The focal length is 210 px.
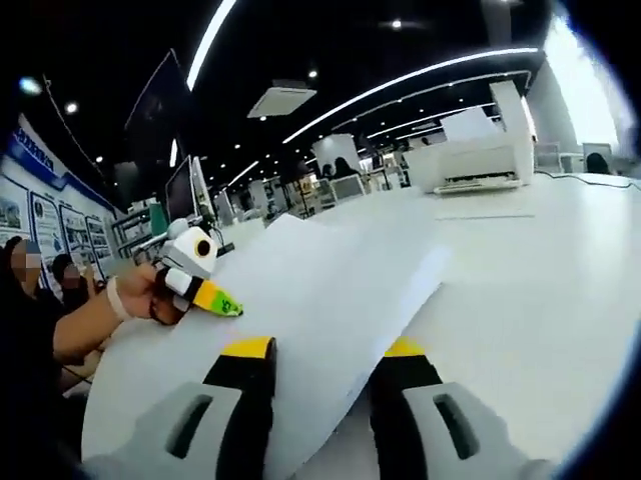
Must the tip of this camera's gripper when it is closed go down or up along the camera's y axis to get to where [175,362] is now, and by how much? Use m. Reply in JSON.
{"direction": "down", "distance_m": 0.057}

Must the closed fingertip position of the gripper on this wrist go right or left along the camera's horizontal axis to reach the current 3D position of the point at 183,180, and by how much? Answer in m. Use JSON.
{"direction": "left", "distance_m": 0.555}

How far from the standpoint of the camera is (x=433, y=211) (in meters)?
0.407

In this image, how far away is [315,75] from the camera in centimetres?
242.8

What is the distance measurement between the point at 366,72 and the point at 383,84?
49.2 centimetres

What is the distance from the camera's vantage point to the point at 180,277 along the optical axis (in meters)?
0.182

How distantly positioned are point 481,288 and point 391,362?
0.373 feet

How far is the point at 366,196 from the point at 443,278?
3.168ft

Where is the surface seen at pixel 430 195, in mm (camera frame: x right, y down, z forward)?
(349, -153, 605)

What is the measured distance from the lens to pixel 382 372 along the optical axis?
7.2 cm

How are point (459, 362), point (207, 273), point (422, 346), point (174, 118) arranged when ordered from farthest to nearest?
point (174, 118), point (207, 273), point (422, 346), point (459, 362)

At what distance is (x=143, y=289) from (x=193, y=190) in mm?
562

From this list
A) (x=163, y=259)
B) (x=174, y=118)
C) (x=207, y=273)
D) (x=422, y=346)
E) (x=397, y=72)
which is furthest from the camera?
(x=397, y=72)

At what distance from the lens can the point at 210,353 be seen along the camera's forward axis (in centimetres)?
14.7

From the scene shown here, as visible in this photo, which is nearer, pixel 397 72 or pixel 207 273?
pixel 207 273

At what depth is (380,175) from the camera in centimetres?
369.8

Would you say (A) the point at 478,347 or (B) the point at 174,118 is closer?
(A) the point at 478,347

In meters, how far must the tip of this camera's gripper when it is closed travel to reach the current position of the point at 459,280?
0.116

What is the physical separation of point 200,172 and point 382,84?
3.746 metres

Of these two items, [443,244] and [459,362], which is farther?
[443,244]

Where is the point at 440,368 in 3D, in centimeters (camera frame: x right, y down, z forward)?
(6.4, 6.8, 8.7)

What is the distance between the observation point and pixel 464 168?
512mm

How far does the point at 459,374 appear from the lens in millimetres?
77

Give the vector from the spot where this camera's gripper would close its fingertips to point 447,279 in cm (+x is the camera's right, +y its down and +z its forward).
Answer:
(10.2, -2.3, 3.7)

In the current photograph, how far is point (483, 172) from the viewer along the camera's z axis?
479 millimetres

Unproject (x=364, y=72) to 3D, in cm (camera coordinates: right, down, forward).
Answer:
(77.0, -308.0, 284.3)

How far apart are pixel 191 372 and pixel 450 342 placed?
0.191 m
